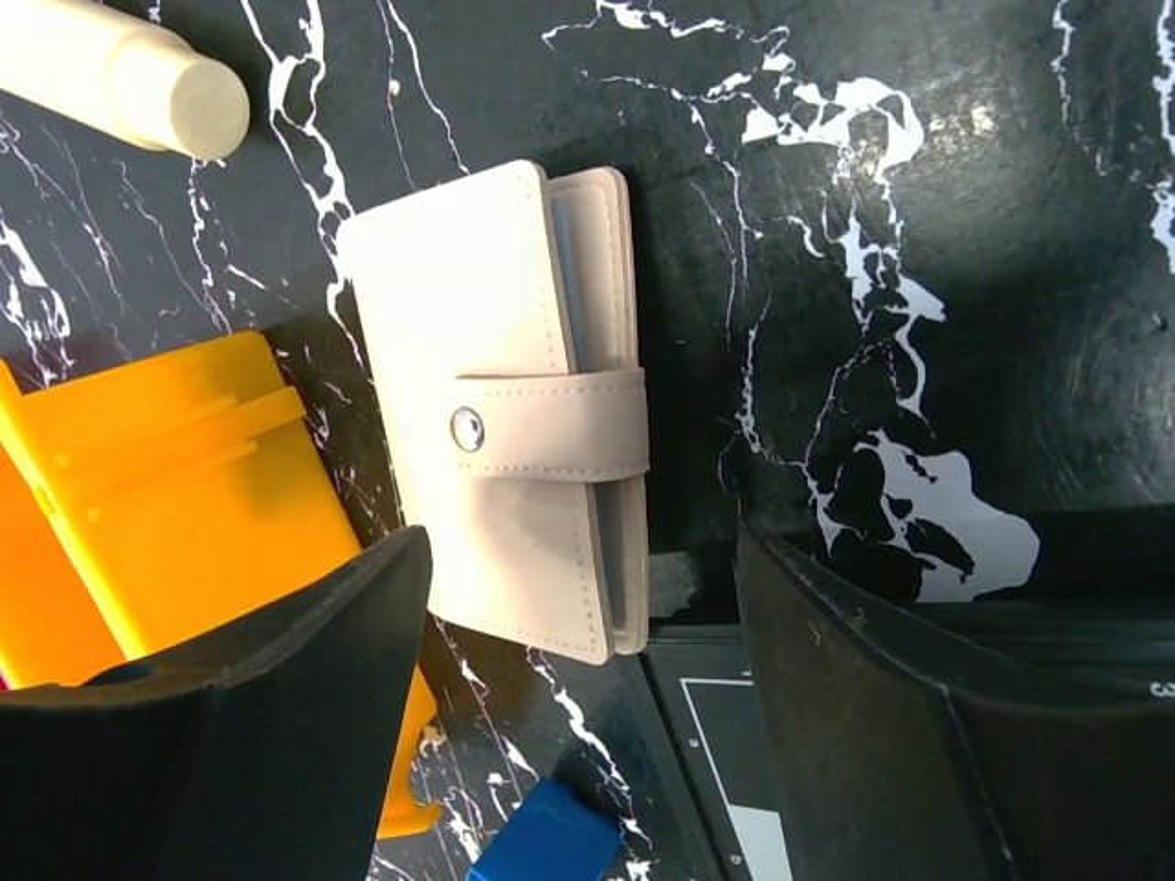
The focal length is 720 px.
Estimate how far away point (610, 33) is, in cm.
14.0
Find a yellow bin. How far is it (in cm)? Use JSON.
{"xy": [177, 481], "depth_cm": 19.4}
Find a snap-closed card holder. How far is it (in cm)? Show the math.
Pixel: (496, 289)
Edges: (479, 172), (519, 640)
Size in the image = sqrt((519 - 479)^2 + (640 - 172)^2) = 470 px
True size ≈ 10.5 cm
Distance = focal length * true size / size in the image = 720 * 10.5 / 470 = 16.1 cm
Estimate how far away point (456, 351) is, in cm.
16.1
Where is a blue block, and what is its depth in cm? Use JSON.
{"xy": [553, 839], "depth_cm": 21.9}
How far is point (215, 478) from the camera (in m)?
0.206
